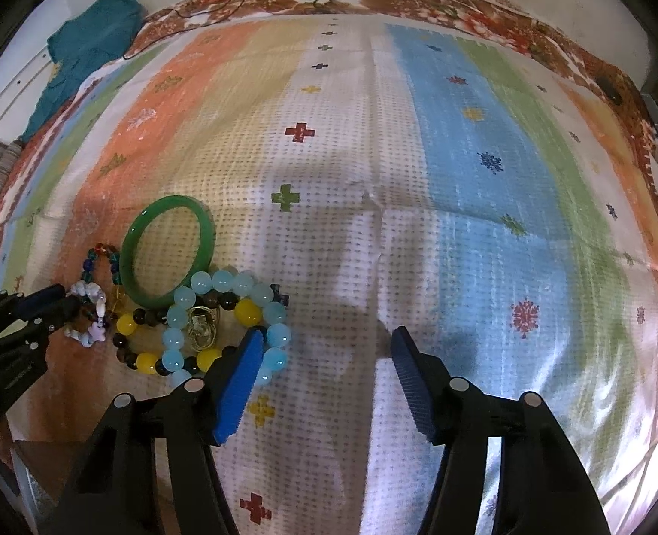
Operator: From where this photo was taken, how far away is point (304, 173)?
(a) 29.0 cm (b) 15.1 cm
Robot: b
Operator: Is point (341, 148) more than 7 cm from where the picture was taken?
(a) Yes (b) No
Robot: a
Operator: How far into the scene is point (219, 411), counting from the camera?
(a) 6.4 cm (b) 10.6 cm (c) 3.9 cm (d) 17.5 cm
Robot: a
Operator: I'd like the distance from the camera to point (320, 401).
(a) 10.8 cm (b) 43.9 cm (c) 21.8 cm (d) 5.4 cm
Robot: a
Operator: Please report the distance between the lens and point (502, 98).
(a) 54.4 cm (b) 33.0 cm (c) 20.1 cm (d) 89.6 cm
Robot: c
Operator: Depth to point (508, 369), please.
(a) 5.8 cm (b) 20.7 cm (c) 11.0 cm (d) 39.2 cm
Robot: c
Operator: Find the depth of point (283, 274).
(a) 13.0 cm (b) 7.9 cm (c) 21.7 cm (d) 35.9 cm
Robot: a
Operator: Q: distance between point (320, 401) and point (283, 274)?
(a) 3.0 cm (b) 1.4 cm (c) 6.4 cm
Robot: c
